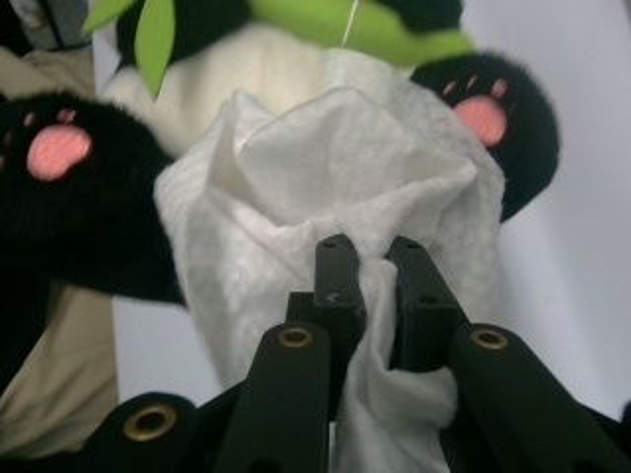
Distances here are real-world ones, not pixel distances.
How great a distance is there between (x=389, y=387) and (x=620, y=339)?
19.5 cm

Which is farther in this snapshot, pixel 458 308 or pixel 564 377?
pixel 564 377

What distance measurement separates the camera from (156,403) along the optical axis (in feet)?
0.193

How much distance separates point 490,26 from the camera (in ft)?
0.854

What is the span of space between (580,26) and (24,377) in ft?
1.453

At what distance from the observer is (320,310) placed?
7.7cm

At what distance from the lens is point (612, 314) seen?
0.684 ft

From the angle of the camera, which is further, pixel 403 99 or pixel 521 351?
pixel 403 99

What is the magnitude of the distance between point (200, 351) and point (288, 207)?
0.123 meters

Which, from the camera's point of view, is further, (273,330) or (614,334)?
(614,334)

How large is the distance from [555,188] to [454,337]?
0.638ft

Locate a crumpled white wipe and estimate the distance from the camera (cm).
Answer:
(340, 188), 11.2 cm

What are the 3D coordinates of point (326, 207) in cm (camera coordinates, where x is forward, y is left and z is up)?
(11.4, -0.3, 0.8)

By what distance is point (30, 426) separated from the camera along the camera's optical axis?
1.056 ft

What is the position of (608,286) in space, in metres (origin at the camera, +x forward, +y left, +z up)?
(0.212, -0.148, -0.025)

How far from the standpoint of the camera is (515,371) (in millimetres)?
62

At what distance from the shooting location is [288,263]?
0.104m

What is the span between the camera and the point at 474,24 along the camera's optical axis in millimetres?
261
